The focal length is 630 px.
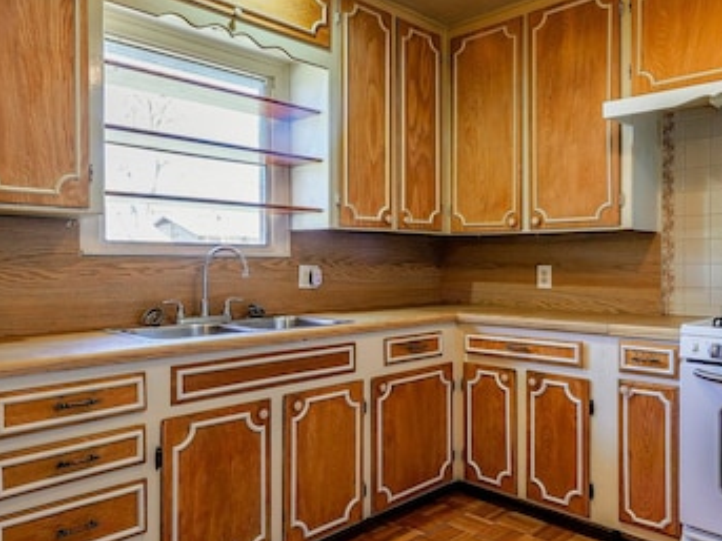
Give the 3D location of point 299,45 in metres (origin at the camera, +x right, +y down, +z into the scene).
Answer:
(-0.24, -0.91, 2.56)

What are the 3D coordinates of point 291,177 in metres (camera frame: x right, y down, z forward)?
(-0.31, -0.42, 2.87)

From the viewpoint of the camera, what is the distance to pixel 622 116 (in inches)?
94.9

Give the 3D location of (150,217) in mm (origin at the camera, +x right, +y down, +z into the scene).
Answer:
(-791, -199, 2439)

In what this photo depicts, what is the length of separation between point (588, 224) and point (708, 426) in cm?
101

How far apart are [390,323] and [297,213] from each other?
2.23 feet

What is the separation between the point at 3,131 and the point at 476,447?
2.11 meters

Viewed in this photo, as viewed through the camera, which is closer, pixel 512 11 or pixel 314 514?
pixel 314 514

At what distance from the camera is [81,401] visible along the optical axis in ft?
5.51

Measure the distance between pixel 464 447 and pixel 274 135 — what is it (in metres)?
1.64

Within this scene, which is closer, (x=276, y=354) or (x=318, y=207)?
(x=276, y=354)

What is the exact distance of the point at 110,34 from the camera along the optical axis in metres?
2.34

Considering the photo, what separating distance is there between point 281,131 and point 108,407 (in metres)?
1.54

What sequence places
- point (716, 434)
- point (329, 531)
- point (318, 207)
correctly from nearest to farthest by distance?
point (716, 434)
point (329, 531)
point (318, 207)

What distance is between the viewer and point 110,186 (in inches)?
92.1

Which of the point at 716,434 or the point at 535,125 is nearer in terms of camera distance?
the point at 716,434

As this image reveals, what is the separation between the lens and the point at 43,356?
5.39 feet

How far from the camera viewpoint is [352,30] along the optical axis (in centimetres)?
276

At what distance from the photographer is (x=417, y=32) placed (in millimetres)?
3074

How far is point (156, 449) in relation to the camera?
72.0 inches

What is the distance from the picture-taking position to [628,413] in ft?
7.31

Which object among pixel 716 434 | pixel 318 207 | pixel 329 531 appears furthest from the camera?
pixel 318 207

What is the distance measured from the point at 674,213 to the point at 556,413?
1030 mm
